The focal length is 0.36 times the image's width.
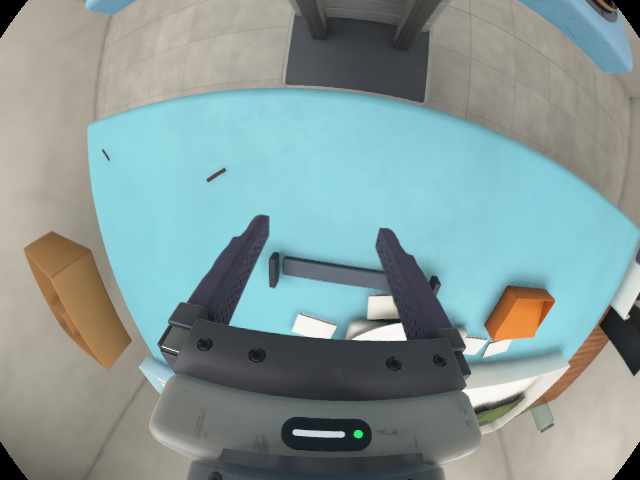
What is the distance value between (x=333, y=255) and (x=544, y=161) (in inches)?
17.59

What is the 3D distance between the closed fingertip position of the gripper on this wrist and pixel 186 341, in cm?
12.8

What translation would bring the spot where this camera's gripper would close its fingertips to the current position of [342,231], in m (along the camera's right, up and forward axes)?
(0.034, 0.007, 0.200)

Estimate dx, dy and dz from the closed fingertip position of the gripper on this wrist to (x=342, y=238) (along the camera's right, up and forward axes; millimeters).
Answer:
(34, -4, 205)

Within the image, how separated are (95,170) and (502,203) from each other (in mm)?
934

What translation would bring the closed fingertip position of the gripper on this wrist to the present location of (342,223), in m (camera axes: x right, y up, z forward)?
(0.033, 0.020, 0.194)

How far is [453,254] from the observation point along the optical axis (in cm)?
35.8

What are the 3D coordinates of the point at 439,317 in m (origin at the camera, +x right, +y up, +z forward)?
(0.051, -0.033, 0.084)

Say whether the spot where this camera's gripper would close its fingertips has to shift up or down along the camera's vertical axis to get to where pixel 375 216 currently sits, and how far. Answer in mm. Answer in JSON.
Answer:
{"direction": "up", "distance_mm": 31}

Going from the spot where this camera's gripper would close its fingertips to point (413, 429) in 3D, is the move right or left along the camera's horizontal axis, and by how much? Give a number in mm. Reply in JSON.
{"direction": "right", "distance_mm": 18}

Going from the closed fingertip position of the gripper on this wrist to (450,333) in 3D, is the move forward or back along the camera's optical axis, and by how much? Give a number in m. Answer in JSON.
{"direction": "back", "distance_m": 0.094}

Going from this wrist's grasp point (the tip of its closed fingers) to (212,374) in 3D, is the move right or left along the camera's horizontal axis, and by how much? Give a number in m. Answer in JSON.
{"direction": "left", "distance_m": 0.029}

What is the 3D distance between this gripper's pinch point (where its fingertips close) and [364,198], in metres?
0.193

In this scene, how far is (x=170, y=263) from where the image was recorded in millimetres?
455

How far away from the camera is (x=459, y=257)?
358 millimetres

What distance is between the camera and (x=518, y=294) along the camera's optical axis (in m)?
0.334

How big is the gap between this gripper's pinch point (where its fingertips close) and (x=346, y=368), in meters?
0.122

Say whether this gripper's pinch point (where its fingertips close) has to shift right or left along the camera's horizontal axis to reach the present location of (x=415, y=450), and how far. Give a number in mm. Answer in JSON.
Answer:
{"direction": "right", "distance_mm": 18}

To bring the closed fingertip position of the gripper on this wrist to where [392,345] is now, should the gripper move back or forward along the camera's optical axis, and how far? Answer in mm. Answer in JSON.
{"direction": "back", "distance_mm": 108}

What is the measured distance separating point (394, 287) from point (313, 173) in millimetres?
254
